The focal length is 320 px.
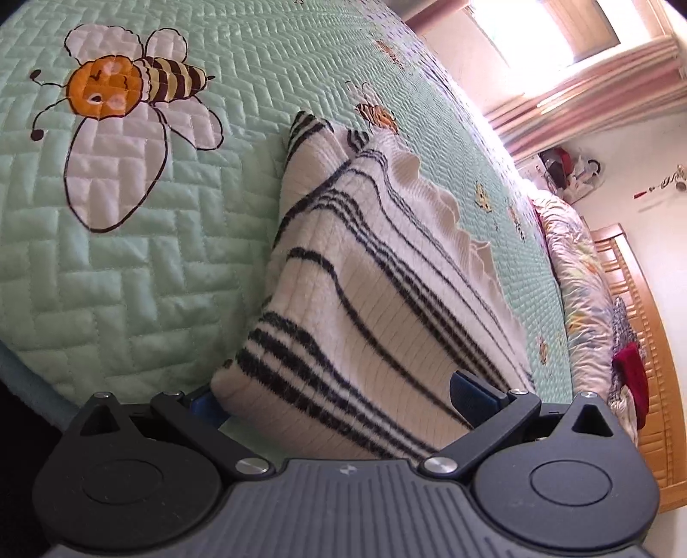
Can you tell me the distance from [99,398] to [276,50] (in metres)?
0.351

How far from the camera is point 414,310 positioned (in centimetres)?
19.2

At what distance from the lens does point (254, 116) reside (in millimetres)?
208

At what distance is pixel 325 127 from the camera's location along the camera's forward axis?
8.81 inches

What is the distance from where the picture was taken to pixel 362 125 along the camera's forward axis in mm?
328

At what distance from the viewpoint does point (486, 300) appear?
0.361m

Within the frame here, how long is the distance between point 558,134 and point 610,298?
1.571 m

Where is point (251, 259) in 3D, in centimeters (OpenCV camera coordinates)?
(-5.3, -2.0, 17.1)

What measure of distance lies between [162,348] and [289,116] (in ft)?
0.688

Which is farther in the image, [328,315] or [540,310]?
[540,310]

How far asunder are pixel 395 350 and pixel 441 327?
44 mm

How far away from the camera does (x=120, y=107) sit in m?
0.126

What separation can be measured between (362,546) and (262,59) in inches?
13.65

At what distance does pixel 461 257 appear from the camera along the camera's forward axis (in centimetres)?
33.4

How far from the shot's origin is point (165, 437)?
79 millimetres

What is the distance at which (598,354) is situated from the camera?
0.844 metres

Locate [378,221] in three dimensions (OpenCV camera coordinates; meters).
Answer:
(0.020, -0.049, 0.205)

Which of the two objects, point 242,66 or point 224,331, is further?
point 242,66

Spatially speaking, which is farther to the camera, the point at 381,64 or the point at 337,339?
the point at 381,64

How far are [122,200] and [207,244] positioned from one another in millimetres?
51

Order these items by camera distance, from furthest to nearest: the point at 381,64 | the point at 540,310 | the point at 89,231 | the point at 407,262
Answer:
1. the point at 540,310
2. the point at 381,64
3. the point at 407,262
4. the point at 89,231

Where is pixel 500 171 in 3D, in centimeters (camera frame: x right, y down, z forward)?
(57.7, -47.5, 105.2)

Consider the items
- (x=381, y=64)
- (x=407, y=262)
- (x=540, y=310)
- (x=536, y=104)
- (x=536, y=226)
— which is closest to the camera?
(x=407, y=262)
